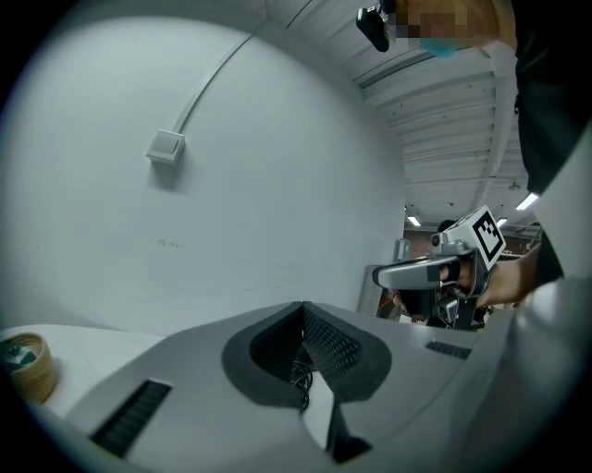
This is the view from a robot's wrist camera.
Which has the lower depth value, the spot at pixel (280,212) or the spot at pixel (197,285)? the spot at pixel (197,285)
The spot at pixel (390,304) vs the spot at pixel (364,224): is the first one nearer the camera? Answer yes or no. no
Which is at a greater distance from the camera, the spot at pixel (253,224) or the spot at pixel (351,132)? the spot at pixel (351,132)
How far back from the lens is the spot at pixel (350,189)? 30.1 in
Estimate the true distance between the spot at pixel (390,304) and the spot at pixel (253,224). 57.5 in
